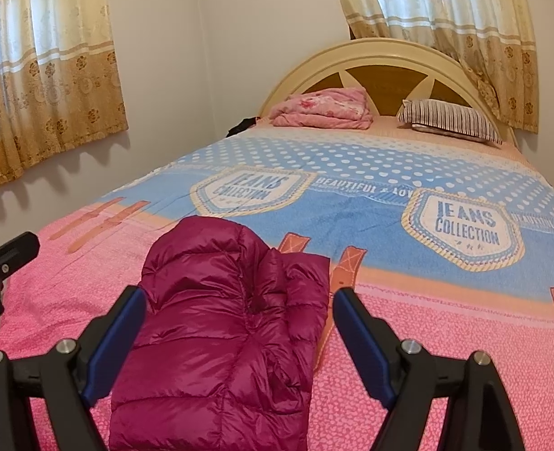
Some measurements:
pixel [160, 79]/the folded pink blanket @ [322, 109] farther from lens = Pixel [160, 79].
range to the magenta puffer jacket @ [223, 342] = 23 centimeters.
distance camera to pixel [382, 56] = 148 centimeters.
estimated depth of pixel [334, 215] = 60 centimeters.
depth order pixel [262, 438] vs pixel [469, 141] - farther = Pixel [469, 141].
